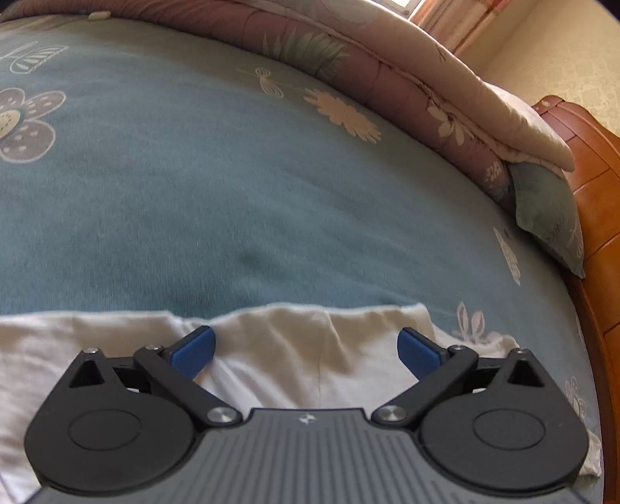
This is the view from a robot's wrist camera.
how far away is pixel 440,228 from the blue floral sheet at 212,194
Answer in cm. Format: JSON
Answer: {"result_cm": 29.3}
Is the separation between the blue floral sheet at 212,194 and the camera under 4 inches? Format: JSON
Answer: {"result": false}
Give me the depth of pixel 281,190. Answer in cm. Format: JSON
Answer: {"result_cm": 24.2}
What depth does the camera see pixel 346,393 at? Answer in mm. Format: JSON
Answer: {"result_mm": 167}
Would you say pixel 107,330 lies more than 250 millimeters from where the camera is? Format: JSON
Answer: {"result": false}
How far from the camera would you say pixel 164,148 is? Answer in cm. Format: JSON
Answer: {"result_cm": 20.4}
